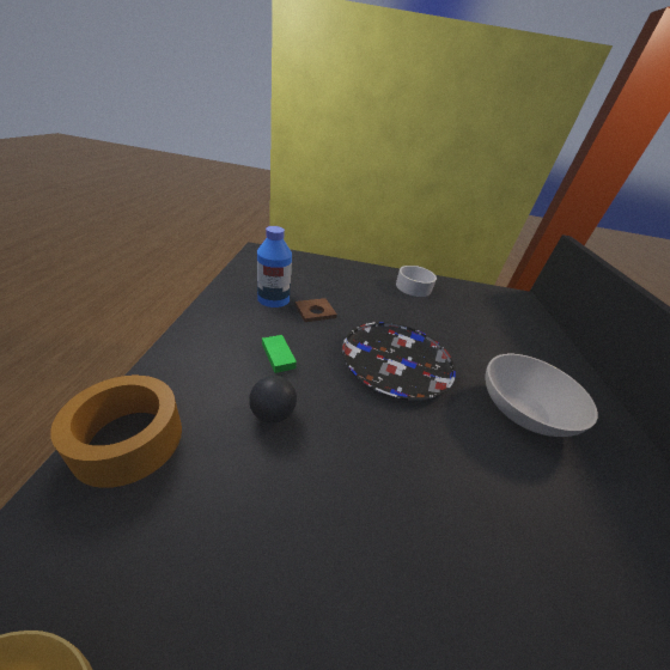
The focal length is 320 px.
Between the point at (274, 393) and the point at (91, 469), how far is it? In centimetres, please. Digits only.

17.8

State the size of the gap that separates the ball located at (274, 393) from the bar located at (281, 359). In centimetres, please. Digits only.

4.6

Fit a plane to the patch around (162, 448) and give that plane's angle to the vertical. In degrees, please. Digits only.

0

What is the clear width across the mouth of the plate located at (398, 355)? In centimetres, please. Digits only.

17.6

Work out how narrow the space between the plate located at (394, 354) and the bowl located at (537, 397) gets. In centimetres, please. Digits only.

4.2

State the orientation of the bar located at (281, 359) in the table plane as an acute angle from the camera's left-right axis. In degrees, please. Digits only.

64

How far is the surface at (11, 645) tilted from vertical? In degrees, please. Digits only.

7

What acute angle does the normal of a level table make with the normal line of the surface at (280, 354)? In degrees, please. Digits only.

0

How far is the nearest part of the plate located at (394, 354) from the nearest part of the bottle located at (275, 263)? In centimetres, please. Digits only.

14.5

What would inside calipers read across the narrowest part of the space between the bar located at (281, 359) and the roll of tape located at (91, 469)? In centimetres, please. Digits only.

13.5

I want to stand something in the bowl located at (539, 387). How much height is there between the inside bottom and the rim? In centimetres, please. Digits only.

4.5

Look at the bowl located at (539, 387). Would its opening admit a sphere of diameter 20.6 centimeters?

Nope

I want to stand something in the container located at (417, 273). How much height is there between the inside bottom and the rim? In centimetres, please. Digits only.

3.2

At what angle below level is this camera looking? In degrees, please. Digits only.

37

